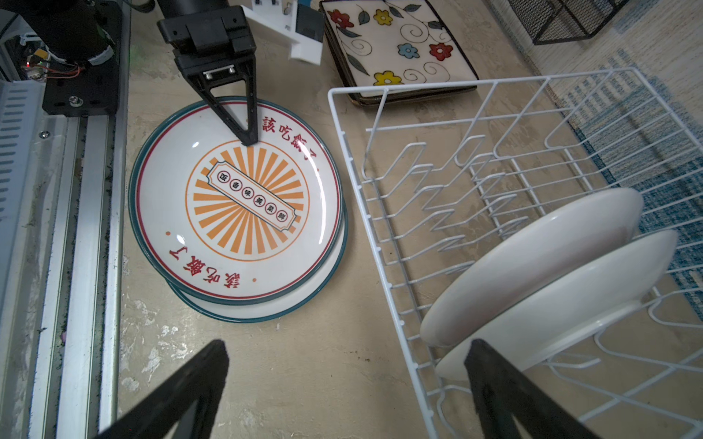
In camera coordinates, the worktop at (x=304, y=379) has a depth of 25 centimetres.
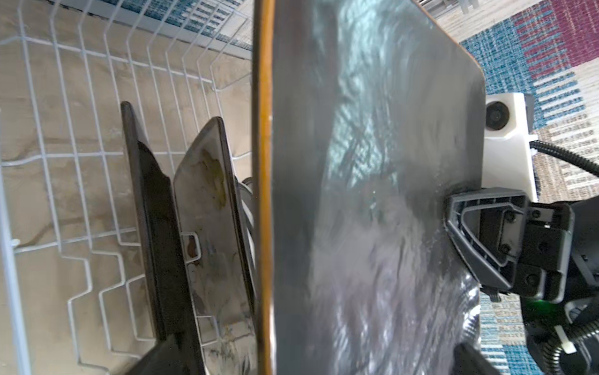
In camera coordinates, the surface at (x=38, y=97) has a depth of 33 centimetres.
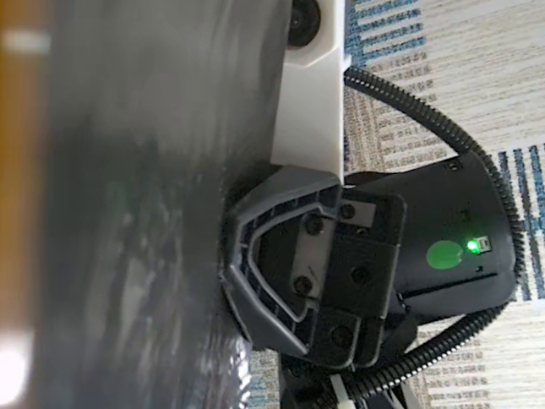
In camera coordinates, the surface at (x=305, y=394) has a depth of 33 centimetres.
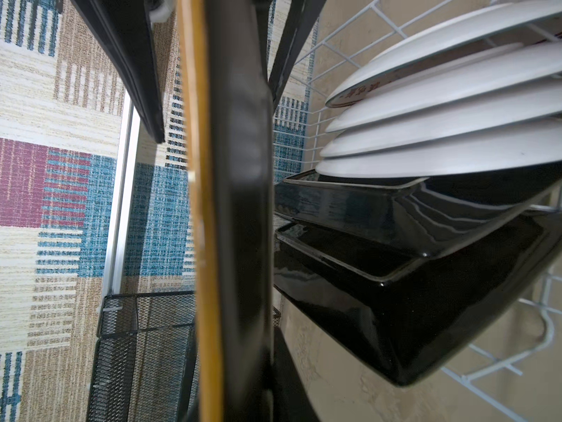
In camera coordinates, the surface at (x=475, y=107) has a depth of 15 centimetres.
